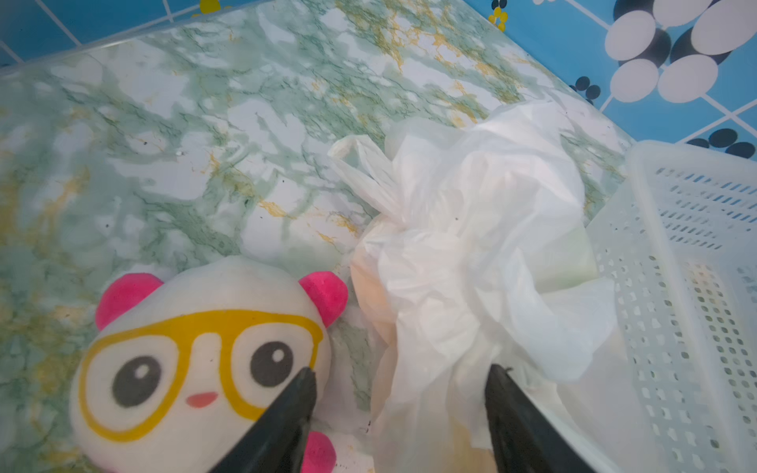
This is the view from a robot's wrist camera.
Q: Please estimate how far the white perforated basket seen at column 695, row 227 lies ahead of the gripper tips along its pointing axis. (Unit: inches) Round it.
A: 8 in.
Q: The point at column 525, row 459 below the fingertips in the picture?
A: Yes.
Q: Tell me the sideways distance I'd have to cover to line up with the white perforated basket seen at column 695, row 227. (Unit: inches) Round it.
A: Right by 13 in.
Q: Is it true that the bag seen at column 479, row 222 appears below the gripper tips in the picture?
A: No.
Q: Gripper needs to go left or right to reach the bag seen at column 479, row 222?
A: Right.
